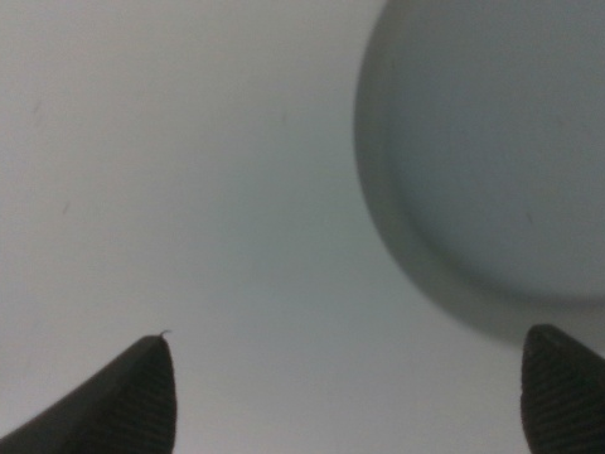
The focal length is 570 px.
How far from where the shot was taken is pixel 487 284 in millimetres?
248

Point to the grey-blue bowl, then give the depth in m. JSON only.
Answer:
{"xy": [556, 151], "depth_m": 0.240}

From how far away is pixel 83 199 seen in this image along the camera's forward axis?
0.26m

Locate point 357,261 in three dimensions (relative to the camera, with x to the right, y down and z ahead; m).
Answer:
(0.024, 0.015, 0.254)

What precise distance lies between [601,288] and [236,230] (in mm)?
162

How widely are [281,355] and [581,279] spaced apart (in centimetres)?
13.7

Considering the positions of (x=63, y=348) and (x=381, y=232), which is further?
(x=63, y=348)

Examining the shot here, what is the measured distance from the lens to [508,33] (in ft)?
0.77

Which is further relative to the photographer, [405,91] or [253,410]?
[253,410]

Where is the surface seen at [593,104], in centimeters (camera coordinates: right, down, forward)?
(12.2, -5.2, 23.6)

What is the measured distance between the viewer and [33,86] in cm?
25.6

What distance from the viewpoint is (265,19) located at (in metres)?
0.24

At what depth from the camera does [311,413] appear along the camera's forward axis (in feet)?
0.86

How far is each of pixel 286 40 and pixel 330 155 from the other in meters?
0.05

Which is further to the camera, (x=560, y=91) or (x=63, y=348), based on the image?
(x=63, y=348)

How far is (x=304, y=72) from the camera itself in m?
0.24

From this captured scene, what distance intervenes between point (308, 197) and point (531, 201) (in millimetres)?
97

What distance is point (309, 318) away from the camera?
258 mm
